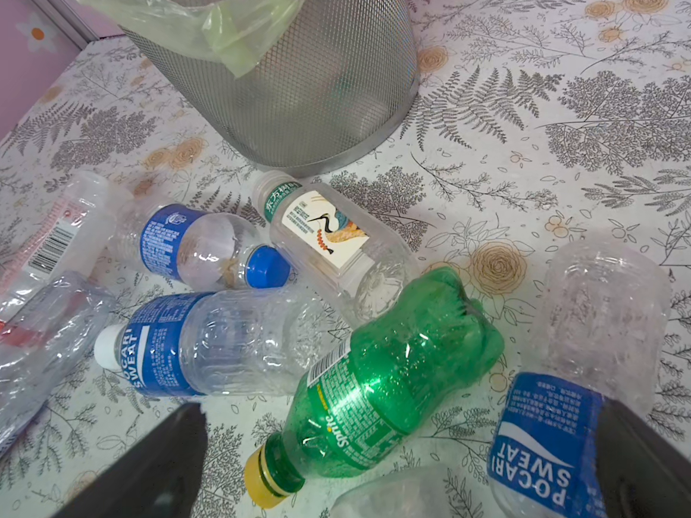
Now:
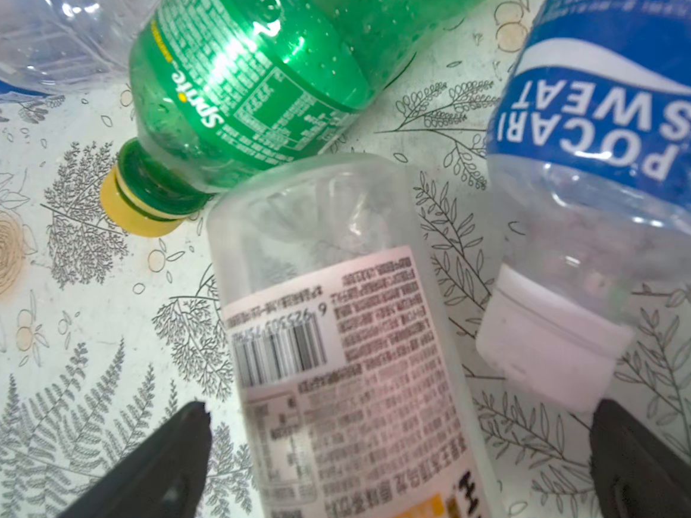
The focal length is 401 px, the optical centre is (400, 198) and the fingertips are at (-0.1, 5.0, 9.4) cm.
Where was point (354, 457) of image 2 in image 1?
out of view
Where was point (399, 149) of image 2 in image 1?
[433, 450]
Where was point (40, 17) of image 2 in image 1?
[246, 367]
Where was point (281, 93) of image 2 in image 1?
[380, 430]
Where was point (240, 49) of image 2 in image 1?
[364, 408]
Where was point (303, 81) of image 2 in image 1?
[392, 424]
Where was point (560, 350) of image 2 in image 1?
out of view
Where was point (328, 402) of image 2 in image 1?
out of view
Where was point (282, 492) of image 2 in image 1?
out of view
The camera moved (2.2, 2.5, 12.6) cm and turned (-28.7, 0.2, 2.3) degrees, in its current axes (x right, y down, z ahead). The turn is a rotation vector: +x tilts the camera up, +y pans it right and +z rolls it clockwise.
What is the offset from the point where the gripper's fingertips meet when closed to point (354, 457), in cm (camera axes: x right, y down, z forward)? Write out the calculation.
Same point in image 1: out of view, so can't triangulate
Estimated depth ≈ 8.2 cm
Right of the camera ≈ -0.9 cm
Down from the camera ≈ 4.9 cm
Offset = (right, down, depth) - fingertips = (-0.9, 4.9, 8.2) - (-0.1, 5.0, 9.4) = (-0.8, -0.1, -1.2) cm
If I closed now, would that point be between the fingertips? yes
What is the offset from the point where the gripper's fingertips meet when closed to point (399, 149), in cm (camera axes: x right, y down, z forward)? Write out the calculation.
Same point in image 1: (433, 450)
Lens distortion: small, but non-square pixels can throw off triangulation
Estimated depth ≈ 14.5 cm
Right of the camera = (x - centre x) * depth / focal length = (399 - 400) * 14.5 / 401 = 0.0 cm
Down from the camera = (y - centre y) * depth / focal length = (149 - 198) * 14.5 / 401 = -1.8 cm
Offset = (right, down, depth) - fingertips = (0.0, -1.8, 14.5) - (-0.1, 5.0, 9.4) = (0.1, -6.8, 5.1) cm
If I closed now, would that point be between the fingertips? no
